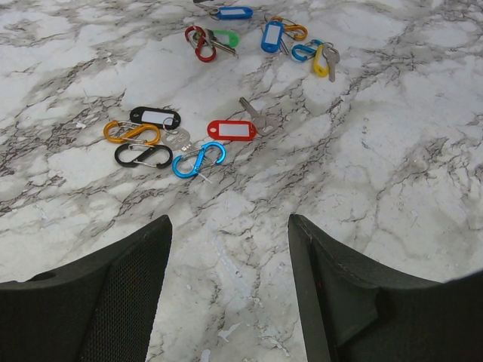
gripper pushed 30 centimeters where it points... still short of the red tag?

nope

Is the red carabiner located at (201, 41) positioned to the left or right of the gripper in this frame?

Relative to the gripper, the red carabiner located at (201, 41) is on the left.

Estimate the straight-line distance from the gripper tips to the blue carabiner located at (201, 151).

Distance from the fingertips to the blue carabiner located at (201, 151): 13.9 centimeters.

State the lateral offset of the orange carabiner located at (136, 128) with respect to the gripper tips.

The TCP must translate sideways to align with the orange carabiner located at (136, 128), by 9.2 centimeters left.

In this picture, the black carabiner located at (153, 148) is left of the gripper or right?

Measured against the claw, the black carabiner located at (153, 148) lies left.

